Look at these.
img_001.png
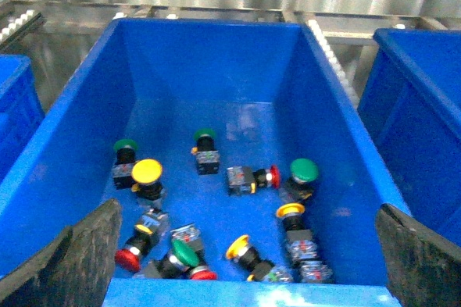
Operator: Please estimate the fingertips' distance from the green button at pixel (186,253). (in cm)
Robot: 26.3 cm.
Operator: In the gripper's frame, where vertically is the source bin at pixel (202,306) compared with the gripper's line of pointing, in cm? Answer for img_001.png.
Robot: 11.8 cm down.
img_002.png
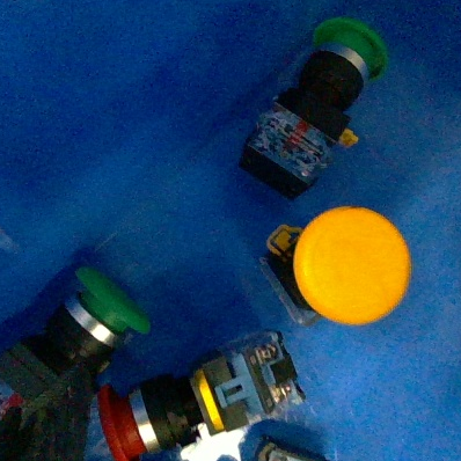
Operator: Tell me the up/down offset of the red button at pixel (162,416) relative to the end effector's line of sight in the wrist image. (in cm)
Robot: 6.3 cm down.
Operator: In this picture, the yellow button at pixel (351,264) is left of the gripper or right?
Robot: Right.
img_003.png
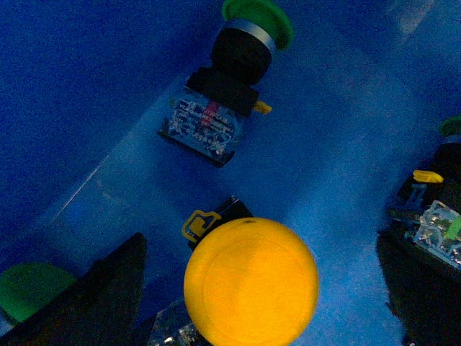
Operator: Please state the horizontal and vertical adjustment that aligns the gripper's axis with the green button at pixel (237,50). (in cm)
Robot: 0.5 cm left and 5.5 cm up.
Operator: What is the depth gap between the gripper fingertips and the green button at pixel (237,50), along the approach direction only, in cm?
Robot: 6.2 cm.
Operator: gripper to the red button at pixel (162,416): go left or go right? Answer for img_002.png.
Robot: Left.
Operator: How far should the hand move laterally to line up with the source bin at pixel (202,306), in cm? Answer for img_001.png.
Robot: 1.8 cm left.
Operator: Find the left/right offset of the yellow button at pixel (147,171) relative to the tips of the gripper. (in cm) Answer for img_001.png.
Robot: 10.3 cm left.
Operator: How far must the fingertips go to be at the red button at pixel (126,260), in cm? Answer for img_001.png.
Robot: 29.2 cm.
